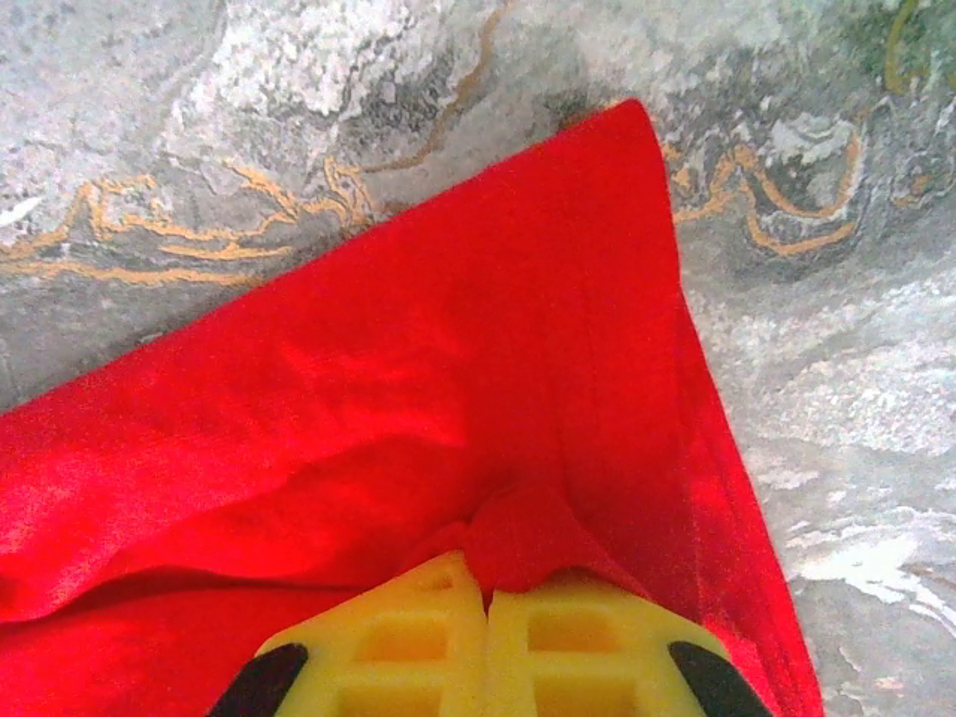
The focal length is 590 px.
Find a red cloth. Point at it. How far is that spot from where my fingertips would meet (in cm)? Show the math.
Where the fingertips would meet: pixel (486, 580), depth ≈ 9.3 cm
Red cloth: pixel (480, 380), depth ≈ 9.5 cm
Ahead = object depth - fingertip depth = 9.5 - 9.3 = 0.2 cm
Right of the fingertips ≈ -0.1 cm
Down from the fingertips ≈ -3.2 cm
Straight-line distance = sqrt(ahead^2 + right^2 + down^2) = sqrt(0.2^2 + (-0.1)^2 + (-3.2)^2) = 3.2 cm
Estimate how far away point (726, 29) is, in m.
0.079
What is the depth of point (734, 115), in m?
0.083
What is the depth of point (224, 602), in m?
0.112
